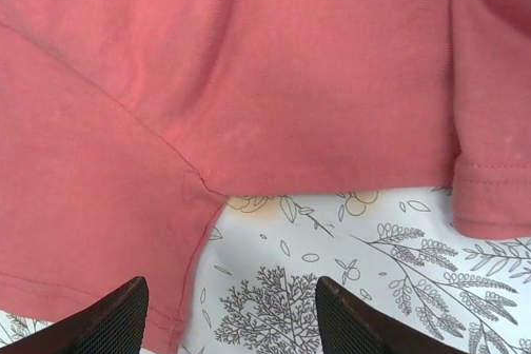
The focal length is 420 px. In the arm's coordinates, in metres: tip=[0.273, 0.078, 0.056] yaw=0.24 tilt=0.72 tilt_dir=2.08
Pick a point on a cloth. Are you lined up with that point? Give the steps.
Cloth: pixel (153, 99)
Spot straight below the gripper: (253, 257)
Gap right in the image ≈ -0.046 m
Gap up in the image ≈ 0.072 m
Image right, in the arm's axes = (cos(yaw), sin(yaw)) = (cos(0.24), sin(0.24)) = (0.971, 0.238)
Image up, in the arm's axes = (-sin(yaw), cos(yaw)) = (-0.238, 0.971)
Move = gap right × image right + gap up × image up = -0.046 × (0.971, 0.238) + 0.072 × (-0.238, 0.971) = (-0.062, 0.059) m
Target = tip + move = (0.273, 0.078) + (-0.062, 0.059) = (0.211, 0.137) m
Length of the move = √((-0.062)² + 0.059²) = 0.086 m
Lined up (within 0.02 m)? 0.086 ≥ 0.02, so no
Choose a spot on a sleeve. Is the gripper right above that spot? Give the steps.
Sleeve: pixel (511, 22)
Spot straight below the gripper: (253, 257)
Gap right in the image ≈ 0.095 m
Gap up in the image ≈ 0.095 m
Image right, in the arm's axes = (cos(yaw), sin(yaw)) = (cos(0.24), sin(0.24)) = (0.971, 0.238)
Image up, in the arm's axes = (-sin(yaw), cos(yaw)) = (-0.238, 0.971)
Move = gap right × image right + gap up × image up = 0.095 × (0.971, 0.238) + 0.095 × (-0.238, 0.971) = (0.070, 0.115) m
Target = tip + move = (0.273, 0.078) + (0.070, 0.115) = (0.343, 0.193) m
Length of the move = √(0.070² + 0.115²) = 0.135 m
Lined up (within 0.02 m)? 0.135 ≥ 0.02, so no
